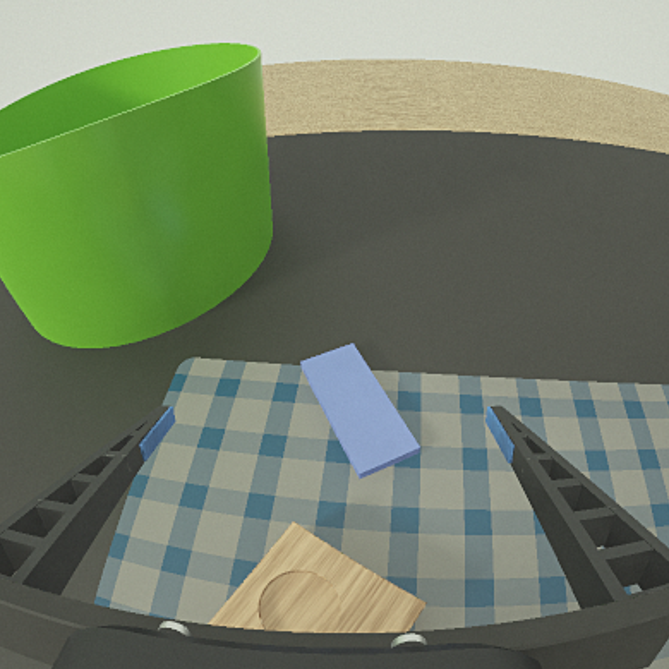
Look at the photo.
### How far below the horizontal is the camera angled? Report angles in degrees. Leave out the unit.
46

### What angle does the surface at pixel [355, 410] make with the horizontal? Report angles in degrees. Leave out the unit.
0

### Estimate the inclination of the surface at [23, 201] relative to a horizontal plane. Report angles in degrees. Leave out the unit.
88

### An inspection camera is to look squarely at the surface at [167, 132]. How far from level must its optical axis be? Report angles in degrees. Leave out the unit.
1

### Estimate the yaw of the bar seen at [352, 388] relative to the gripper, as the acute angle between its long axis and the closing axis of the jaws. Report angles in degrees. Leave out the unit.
65

